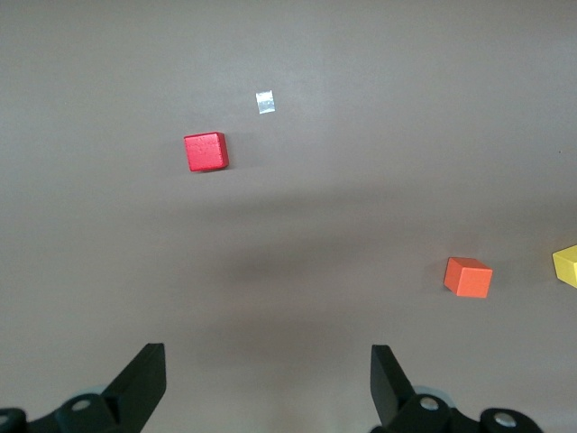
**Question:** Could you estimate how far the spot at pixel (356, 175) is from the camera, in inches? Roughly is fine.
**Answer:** about 21 inches

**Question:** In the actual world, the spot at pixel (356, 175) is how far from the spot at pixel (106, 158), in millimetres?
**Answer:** about 383 millimetres

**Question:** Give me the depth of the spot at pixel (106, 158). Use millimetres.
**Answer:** about 527 millimetres

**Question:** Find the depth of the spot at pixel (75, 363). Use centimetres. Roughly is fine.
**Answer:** about 61 centimetres

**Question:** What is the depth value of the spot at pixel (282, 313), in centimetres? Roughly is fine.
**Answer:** about 60 centimetres

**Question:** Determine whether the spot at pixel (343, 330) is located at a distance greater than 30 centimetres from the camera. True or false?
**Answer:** true

